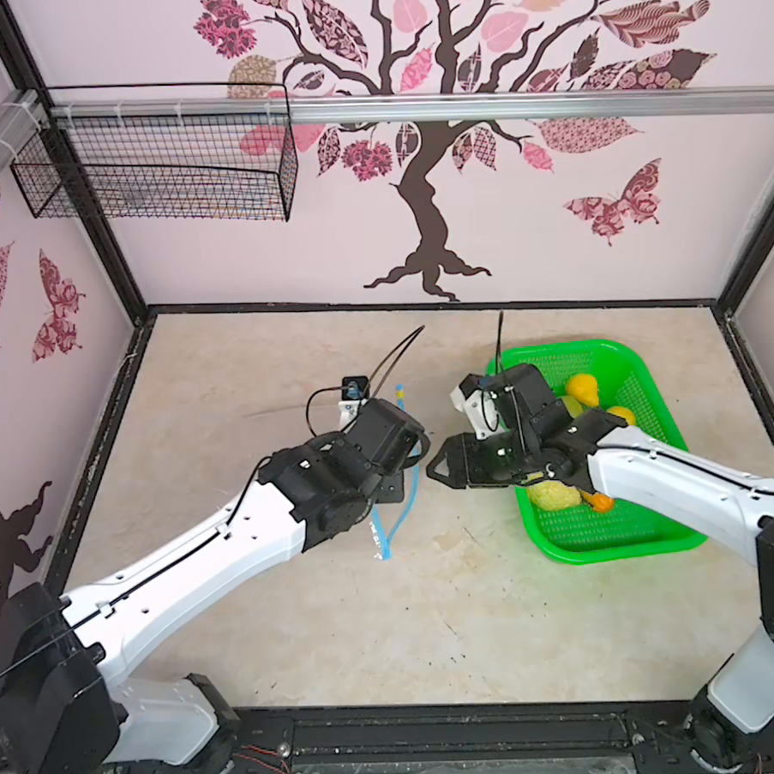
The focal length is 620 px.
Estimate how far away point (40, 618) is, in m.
0.419
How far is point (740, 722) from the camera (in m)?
0.631
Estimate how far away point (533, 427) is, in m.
0.684
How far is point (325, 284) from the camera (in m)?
1.262
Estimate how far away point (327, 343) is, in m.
1.189
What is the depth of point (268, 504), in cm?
52.5
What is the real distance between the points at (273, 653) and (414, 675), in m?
0.193
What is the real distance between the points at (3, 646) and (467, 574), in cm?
61.2
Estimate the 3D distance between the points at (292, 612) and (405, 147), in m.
0.742
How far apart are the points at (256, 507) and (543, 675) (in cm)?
51.2
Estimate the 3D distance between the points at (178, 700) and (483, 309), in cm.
85.1
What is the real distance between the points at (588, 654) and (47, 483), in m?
0.853
